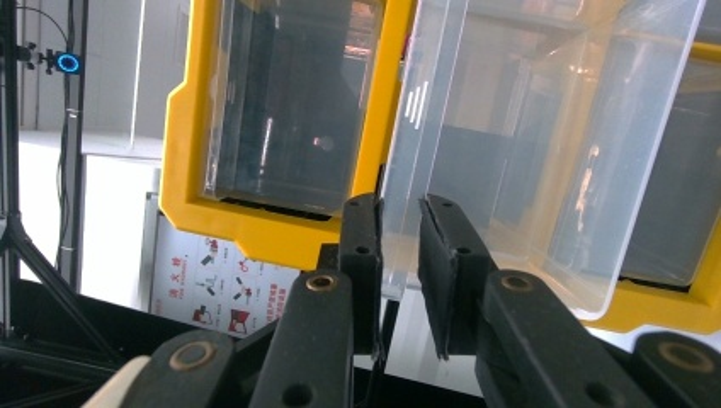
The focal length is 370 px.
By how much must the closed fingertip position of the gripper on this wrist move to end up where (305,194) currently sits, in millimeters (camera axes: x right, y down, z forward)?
(-40, -13, 90)

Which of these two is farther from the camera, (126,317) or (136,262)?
(136,262)

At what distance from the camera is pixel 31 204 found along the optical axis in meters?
1.393

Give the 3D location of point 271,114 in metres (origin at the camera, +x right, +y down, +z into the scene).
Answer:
(-0.048, -0.048, 0.197)

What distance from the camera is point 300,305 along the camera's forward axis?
0.211 ft

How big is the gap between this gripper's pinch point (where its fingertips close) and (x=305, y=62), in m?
0.118

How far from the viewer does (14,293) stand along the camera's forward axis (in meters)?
1.281

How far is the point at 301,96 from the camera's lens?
0.194 metres

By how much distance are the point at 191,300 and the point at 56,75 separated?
3.336ft

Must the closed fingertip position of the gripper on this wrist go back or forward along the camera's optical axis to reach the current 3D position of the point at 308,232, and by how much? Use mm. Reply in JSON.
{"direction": "forward", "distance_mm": 78}

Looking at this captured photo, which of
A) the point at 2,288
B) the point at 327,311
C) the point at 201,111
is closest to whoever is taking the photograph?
the point at 327,311

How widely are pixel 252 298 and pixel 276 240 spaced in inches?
58.74

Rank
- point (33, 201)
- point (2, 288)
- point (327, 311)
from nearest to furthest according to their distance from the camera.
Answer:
1. point (327, 311)
2. point (2, 288)
3. point (33, 201)

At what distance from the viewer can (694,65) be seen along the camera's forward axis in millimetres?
176

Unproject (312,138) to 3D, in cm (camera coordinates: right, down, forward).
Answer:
(-2.6, -3.5, 19.8)

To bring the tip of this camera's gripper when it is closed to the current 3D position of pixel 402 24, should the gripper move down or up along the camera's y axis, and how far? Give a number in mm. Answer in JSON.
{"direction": "up", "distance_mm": 93}

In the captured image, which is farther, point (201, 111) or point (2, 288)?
point (2, 288)

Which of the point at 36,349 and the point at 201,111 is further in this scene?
the point at 36,349

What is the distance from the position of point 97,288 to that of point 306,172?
1754mm

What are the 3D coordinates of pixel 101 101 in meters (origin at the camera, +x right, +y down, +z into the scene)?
(-1.125, -0.447, 1.584)

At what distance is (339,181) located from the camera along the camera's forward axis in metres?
0.201

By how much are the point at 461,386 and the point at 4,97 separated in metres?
1.909

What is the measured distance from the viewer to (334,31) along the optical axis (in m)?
0.186

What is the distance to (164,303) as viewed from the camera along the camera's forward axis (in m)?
1.562

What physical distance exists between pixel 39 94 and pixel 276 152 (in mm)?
2200

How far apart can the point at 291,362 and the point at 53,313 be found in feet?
5.498

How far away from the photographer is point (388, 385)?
1.451 metres
